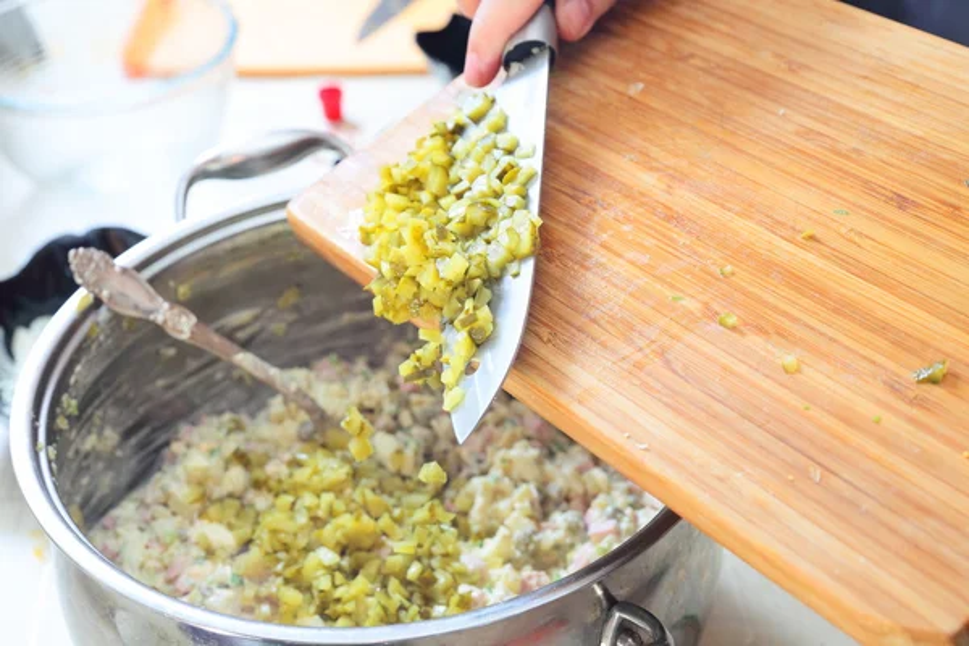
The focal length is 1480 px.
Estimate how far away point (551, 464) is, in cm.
73.1
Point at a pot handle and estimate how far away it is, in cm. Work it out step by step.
Location: (255, 159)
Edges: (178, 184), (343, 141)
Span in pixels = sqrt((343 - 178)^2 + (184 - 141)^2) = 171 px
True span: about 8.2 cm
Depth = focal length * true span / span in pixels = 1480 * 8.2 / 171 = 71.0 cm
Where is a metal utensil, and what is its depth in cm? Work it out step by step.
Location: (178, 322)
Edges: (68, 257), (330, 422)
Span in pixels = sqrt((330 - 68)^2 + (422 - 257)^2) = 310 px
True span: about 14.2 cm
Depth = focal length * true span / span in pixels = 1480 * 14.2 / 310 = 67.8 cm
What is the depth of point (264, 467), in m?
0.745
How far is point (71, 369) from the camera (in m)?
0.669
